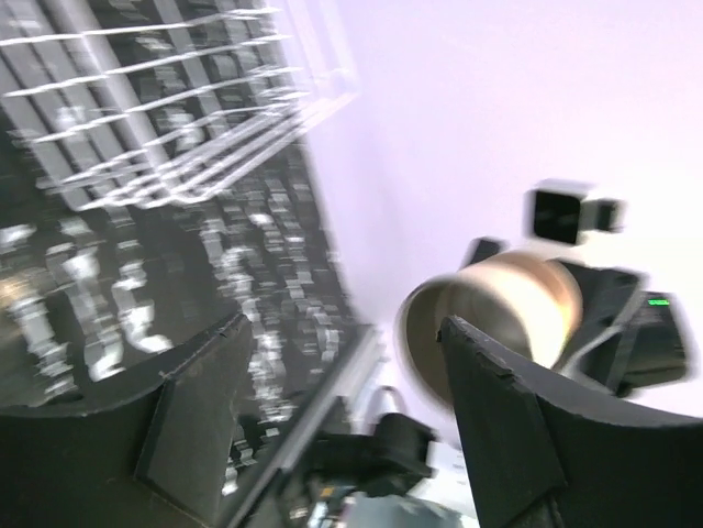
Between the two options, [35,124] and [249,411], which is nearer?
[35,124]

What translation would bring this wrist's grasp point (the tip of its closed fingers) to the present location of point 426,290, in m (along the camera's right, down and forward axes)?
(0.040, -0.007, 0.072)

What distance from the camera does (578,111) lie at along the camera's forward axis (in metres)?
0.605

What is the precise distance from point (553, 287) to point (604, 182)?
497 mm

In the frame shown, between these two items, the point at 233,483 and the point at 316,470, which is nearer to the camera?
the point at 233,483

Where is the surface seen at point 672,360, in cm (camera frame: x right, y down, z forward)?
(23.7, 6.8, 31.3)

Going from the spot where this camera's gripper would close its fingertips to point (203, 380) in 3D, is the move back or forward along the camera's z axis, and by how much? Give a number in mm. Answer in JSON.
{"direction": "back", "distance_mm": 50}

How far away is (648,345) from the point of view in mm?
317

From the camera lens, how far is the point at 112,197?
345 mm

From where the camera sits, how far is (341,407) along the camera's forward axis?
0.640m

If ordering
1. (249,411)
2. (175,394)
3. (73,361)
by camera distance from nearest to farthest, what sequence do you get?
(175,394) < (73,361) < (249,411)

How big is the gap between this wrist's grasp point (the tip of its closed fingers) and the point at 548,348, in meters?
0.113

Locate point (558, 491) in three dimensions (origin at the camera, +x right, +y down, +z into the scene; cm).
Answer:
(3.3, 3.6, 6.8)

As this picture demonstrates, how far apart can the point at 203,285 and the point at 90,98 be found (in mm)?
186

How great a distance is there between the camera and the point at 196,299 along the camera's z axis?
0.414 m

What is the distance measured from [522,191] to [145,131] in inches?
20.99

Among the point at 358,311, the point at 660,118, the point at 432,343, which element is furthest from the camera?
the point at 358,311

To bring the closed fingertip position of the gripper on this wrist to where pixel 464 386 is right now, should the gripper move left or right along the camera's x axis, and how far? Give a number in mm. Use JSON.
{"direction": "right", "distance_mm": 34}

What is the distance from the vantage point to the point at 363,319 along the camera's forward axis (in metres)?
0.787

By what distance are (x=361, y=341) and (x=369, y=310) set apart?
86mm

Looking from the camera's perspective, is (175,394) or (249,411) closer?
(175,394)

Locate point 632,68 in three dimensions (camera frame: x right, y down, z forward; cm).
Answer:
(37.3, -26.6, 56.7)

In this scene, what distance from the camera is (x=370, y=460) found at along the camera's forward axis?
1.652 ft

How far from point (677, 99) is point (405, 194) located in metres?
0.392

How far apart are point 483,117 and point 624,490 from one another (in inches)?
26.26

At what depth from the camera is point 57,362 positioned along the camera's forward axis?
28.9cm

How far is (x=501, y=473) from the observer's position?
0.093 m
